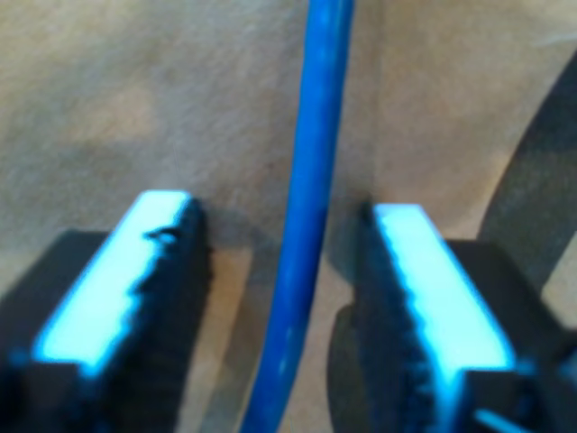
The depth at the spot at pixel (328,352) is 13 centimeters.
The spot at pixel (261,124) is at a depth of 10 centimeters.
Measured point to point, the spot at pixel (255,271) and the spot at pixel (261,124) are 3 centimeters apart.
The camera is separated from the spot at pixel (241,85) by 10 centimeters.
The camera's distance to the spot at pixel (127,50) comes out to 9 centimeters.
